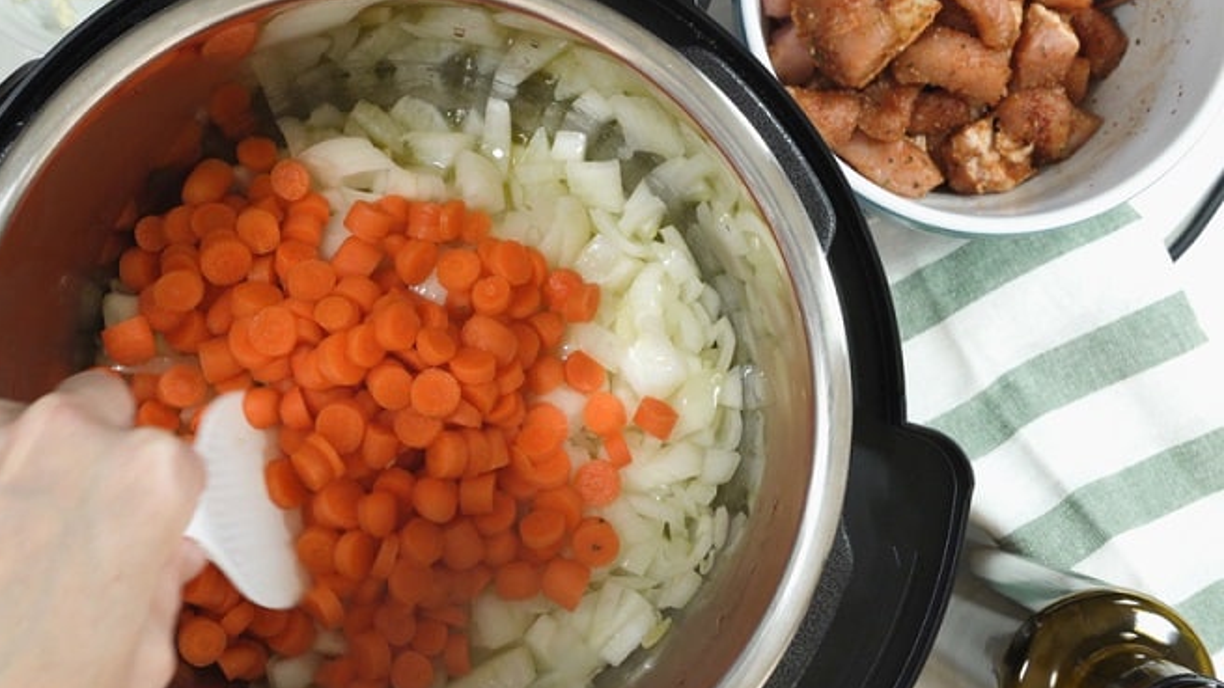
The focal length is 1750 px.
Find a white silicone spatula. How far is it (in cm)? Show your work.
Pixel: (243, 509)
Opposite edges: (213, 401), (269, 606)
Apparent size = sqrt((269 - 213)^2 + (606 - 401)^2) = 213 px
Actual size: about 5.8 cm
Distance = focal length * actual size / apparent size = 1750 * 5.8 / 213 = 47.7 cm
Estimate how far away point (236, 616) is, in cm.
49.1
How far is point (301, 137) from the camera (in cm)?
52.2
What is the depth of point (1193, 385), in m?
0.54
